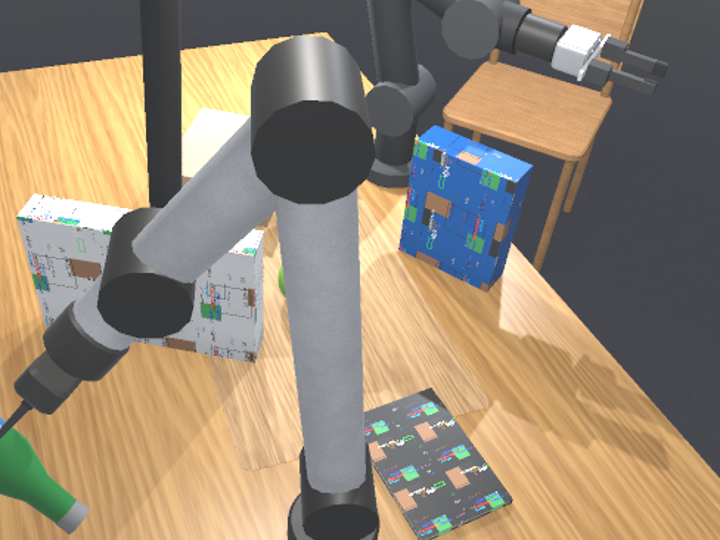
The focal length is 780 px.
| the box at pixel (462, 207) camera distance (cm) | 120 |
| distance camera to the book at pixel (431, 465) (cm) | 99 |
| camera depth of point (477, 16) (cm) | 121 |
| range to point (396, 52) (cm) | 131 |
| deeper of point (229, 75) and point (645, 251) | point (645, 251) |
| direct distance the box at pixel (462, 207)–the book at pixel (431, 465) (cm) | 40 |
